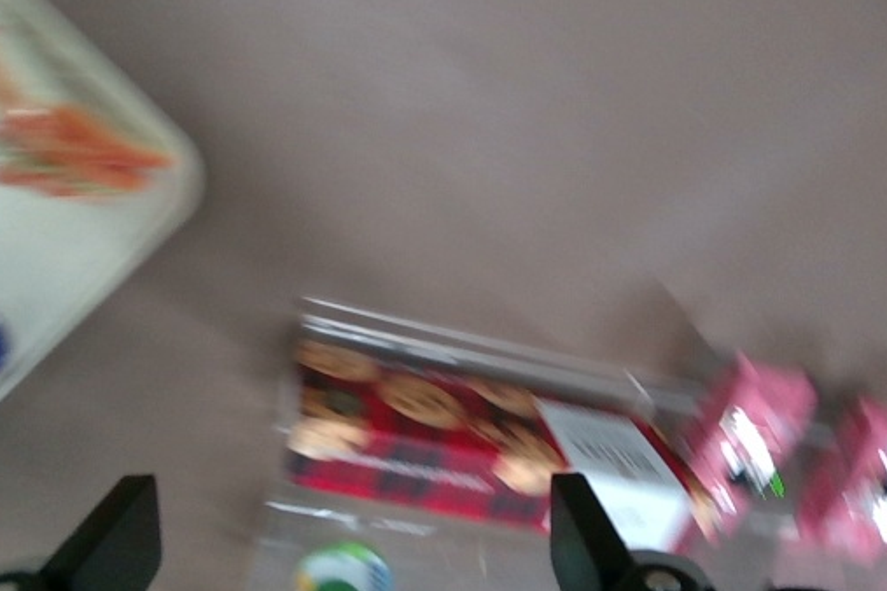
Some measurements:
Relative to where the gripper currently aims, the sandwich at [30, 118] lies 19.3 cm left and 9.7 cm up.
